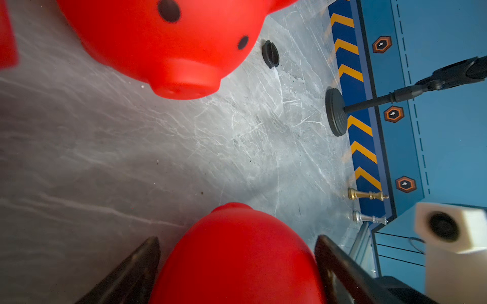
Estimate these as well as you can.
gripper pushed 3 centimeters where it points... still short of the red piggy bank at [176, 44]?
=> no
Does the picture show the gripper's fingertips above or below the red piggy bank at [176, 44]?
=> below
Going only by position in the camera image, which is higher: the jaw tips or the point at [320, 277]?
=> the jaw tips
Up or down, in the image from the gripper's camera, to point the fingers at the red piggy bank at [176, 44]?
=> up
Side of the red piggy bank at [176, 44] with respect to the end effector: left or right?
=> left
